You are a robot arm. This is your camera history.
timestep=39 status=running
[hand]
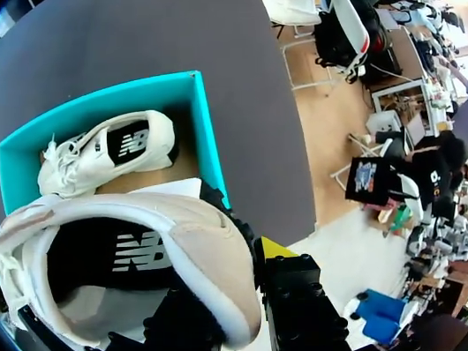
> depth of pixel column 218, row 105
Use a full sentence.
The z-distance from the camera to pixel column 218, row 105 is 34.3 cm.
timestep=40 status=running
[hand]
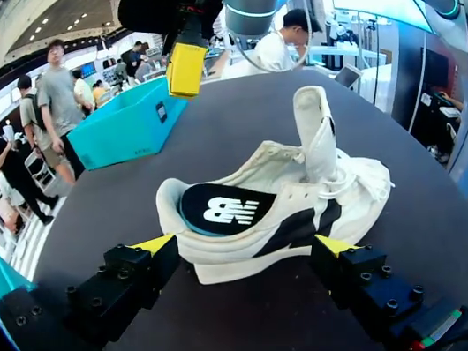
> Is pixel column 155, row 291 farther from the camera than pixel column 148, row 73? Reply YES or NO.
NO
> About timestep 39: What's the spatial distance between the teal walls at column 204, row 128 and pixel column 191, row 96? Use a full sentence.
The 3D distance between the teal walls at column 204, row 128 and pixel column 191, row 96 comes to 7.9 cm.
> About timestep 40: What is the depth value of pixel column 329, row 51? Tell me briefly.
Pixel column 329, row 51 sits 159.8 cm from the camera.
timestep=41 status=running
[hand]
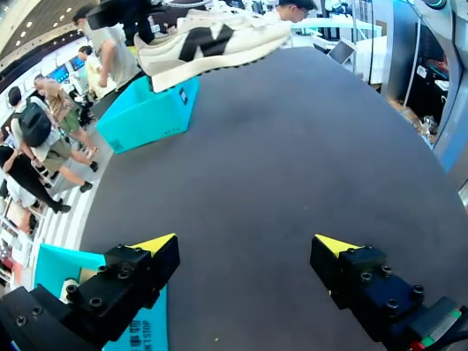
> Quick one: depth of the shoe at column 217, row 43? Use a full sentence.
From the lens, the shoe at column 217, row 43 is about 24.5 cm away.
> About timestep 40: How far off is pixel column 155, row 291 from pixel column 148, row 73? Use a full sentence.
Measured in 3D, the distance from pixel column 148, row 73 to pixel column 155, row 291 is 379.2 cm.
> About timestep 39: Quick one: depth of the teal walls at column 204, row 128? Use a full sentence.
From the lens, the teal walls at column 204, row 128 are about 20.2 cm away.
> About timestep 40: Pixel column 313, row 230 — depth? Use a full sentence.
The range from the camera to pixel column 313, row 230 is 15.9 cm.
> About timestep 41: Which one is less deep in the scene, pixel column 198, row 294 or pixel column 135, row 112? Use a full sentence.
Looking at pixel column 198, row 294 and pixel column 135, row 112, the camera sits closer to pixel column 198, row 294.
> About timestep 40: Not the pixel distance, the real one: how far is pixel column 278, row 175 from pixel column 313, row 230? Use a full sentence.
Pixel column 278, row 175 and pixel column 313, row 230 are 6.9 cm apart.
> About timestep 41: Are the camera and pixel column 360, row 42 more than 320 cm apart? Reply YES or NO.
NO
